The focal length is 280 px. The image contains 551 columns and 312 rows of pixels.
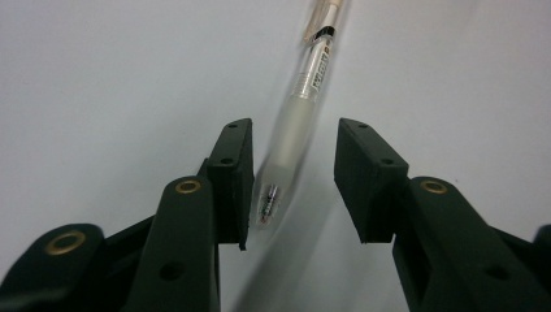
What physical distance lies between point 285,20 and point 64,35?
0.110 m

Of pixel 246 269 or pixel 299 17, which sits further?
pixel 299 17

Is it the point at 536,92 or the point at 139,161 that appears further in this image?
the point at 536,92

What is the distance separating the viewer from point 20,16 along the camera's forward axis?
141 mm

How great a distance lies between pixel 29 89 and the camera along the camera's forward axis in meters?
0.126

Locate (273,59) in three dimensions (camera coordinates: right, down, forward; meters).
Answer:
(-0.001, -0.047, 0.137)

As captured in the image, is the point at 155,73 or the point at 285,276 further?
the point at 155,73

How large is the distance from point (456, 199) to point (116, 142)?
12.2 cm

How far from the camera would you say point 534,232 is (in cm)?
11.0

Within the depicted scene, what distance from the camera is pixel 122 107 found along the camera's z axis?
4.89 inches

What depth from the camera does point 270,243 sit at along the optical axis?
4.14 inches

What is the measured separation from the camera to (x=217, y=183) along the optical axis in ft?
0.233

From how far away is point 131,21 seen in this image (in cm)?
14.3

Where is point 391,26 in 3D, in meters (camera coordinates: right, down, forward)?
(0.061, -0.068, 0.148)

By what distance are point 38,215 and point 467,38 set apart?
0.696 ft

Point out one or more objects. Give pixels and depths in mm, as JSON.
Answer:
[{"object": "translucent pen", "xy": [295, 139], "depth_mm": 120}]

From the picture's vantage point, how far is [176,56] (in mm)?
136

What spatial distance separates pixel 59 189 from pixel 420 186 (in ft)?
0.419
